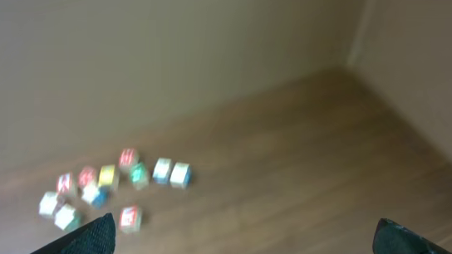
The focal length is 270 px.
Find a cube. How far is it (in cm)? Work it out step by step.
Location: (181, 173)
Opposite edges: (177, 187), (183, 163)
Span in pixels = sqrt((183 - 177)**2 + (187 - 163)**2) = 25 px
Actual span ~ 5.2 cm
Distance from the camera = focal length * actual span / span in pixels = 270 * 5.2 / 25 = 56.2 cm
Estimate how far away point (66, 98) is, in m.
0.550
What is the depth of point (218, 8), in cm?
53.8
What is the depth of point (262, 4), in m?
0.570
